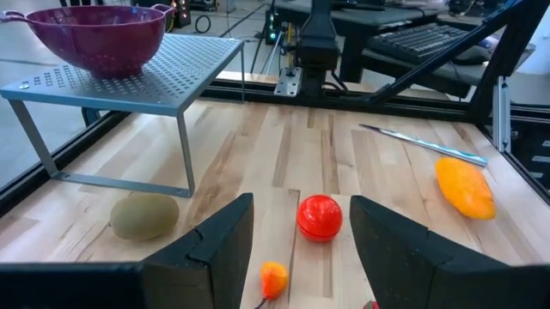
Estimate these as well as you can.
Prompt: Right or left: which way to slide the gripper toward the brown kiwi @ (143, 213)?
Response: left

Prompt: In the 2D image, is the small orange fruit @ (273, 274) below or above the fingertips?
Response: below

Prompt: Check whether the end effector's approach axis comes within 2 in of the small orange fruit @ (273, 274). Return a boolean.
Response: false

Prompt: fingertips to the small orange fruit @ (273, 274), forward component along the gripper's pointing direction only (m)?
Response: approx. 0.116 m

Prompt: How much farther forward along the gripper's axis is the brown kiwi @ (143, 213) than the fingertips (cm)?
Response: approx. 16.3 cm

